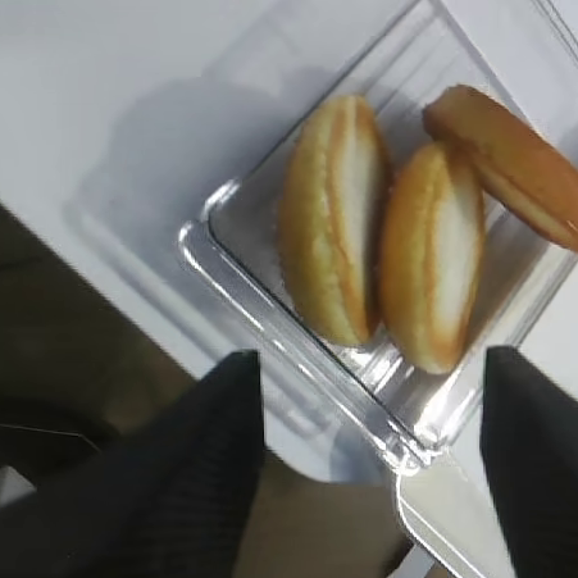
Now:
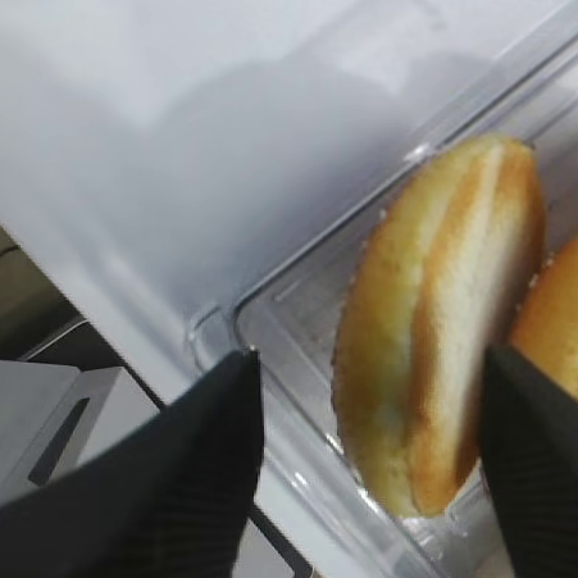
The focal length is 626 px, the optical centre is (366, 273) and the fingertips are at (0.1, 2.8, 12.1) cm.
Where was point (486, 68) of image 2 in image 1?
[332, 75]
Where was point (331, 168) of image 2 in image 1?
[242, 145]
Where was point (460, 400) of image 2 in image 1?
[361, 254]
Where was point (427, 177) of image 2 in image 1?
[316, 115]
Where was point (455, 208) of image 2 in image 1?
[336, 128]
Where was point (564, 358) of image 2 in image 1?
[416, 213]
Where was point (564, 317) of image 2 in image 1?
[411, 193]
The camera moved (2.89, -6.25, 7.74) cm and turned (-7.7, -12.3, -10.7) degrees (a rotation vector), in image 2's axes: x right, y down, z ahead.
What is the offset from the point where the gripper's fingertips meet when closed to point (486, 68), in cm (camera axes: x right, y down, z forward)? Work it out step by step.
Same point in image 1: (332, 75)
Lens distortion: small
Corrected for the turn = (332, 75) rotated by (7.7, 12.3, 10.7) degrees = (517, -17)
Disparity in y = -17 − 68 = -85 px
Pixels from centre = -17 − 273 = -290 px
Depth = (focal length × move down − pixels from centre × move ahead) ÷ disparity = (626 × (-6.25) − (-290) × 7.74) ÷ (-85) = (-3912.5 − (-2244.6)) ÷ (-85) = -1667.9 ÷ (-85) = 19.6 cm
Right of the camera = (x − centre x) × depth ÷ focal length = (486 − 366) × 19.6 ÷ 626 = 3.8 cm
Down from the camera = (y − centre y) × depth ÷ focal length = (68 − 273) × 19.6 ÷ 626 = -6.4 cm
Offset = (right, down, depth) − fingertips = (3.8, -6.4, 19.6) − (0.1, 2.8, 12.1) = (3.7, -9.2, 7.5) cm
Between the fingers? no
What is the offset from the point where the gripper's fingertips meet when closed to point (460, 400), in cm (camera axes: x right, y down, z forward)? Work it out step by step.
Same point in image 1: (361, 254)
Lens distortion: small
Corrected for the turn = (361, 254) rotated by (7.7, 12.3, 10.7) degrees = (509, 180)
Disparity in y = 180 − 400 = -220 px
Pixels from centre = 180 − 273 = -93 px
Depth = (focal length × move down − pixels from centre × move ahead) ÷ disparity = (626 × (-6.25) − (-93) × 7.74) ÷ (-220) = (-3912.5 − (-719.82)) ÷ (-220) = -3192.68 ÷ (-220) = 14.5 cm
Right of the camera = (x − centre x) × depth ÷ focal length = (460 − 366) × 14.5 ÷ 626 = 2.2 cm
Down from the camera = (y − centre y) × depth ÷ focal length = (400 − 273) × 14.5 ÷ 626 = 2.9 cm
Offset = (right, down, depth) − fingertips = (2.2, 2.9, 14.5) − (0.1, 2.8, 12.1) = (2.1, 0.1, 2.4) cm
Between the fingers? no
